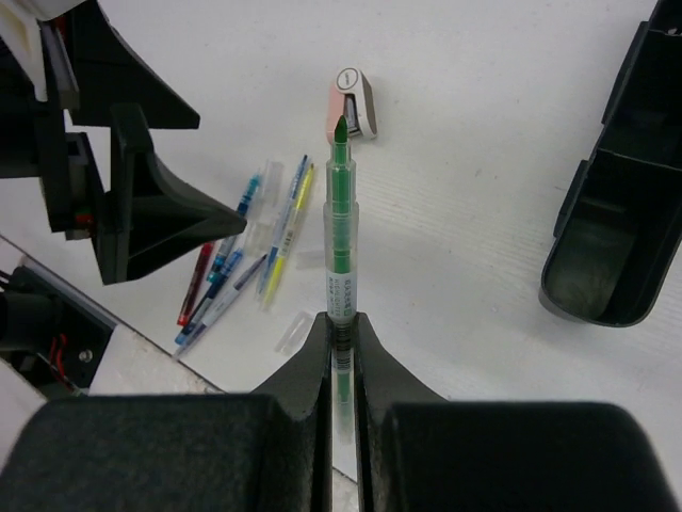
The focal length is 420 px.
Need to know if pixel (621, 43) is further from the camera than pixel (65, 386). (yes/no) No
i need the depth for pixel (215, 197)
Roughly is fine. ~438 millimetres
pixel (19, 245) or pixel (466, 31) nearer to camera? Pixel (466, 31)
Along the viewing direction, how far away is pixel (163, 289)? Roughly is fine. ~444 millimetres
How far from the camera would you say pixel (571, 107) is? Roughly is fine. ~319 millimetres
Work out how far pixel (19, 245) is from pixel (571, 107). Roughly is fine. ~664 millimetres
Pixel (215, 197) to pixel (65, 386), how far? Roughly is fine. ~281 millimetres
